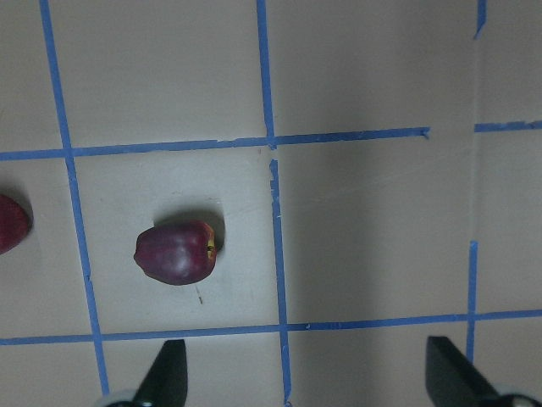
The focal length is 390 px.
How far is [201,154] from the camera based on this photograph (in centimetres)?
46.0

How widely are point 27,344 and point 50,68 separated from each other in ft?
1.141

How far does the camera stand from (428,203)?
471mm

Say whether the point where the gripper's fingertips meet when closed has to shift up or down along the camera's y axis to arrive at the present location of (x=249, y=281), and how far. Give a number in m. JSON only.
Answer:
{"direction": "down", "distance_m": 0.039}

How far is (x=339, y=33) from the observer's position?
43.4 centimetres

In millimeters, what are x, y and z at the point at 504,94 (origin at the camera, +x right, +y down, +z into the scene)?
(263, -126, 446)

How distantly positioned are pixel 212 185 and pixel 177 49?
15.6cm

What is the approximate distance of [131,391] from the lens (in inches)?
20.52

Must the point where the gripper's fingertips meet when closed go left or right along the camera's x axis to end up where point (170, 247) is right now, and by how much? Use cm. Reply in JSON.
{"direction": "left", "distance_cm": 12.1}

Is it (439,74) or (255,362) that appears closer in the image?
(439,74)

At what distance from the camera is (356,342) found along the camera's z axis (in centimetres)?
50.6

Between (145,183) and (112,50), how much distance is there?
0.152 metres

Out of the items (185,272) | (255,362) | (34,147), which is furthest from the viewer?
(255,362)

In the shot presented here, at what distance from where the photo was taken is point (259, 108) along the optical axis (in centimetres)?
44.9

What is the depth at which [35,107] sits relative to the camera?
0.448 metres

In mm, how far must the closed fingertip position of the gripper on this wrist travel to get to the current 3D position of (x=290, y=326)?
356

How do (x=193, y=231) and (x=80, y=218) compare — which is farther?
(x=80, y=218)

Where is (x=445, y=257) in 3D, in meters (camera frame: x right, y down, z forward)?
(0.213, 0.064, 0.484)

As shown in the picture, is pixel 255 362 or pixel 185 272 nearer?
pixel 185 272

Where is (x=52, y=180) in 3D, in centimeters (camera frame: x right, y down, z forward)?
(-26.2, -3.0, 46.5)

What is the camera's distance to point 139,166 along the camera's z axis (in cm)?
46.2

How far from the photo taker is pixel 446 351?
13.1 centimetres

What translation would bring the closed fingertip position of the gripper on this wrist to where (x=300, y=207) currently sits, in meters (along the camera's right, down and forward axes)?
(0.020, -0.055, 0.312)

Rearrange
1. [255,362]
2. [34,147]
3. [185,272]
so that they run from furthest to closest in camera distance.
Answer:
1. [255,362]
2. [34,147]
3. [185,272]

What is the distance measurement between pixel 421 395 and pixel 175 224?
1.290 ft

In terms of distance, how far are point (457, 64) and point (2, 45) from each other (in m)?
0.508

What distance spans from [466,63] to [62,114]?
1.514ft
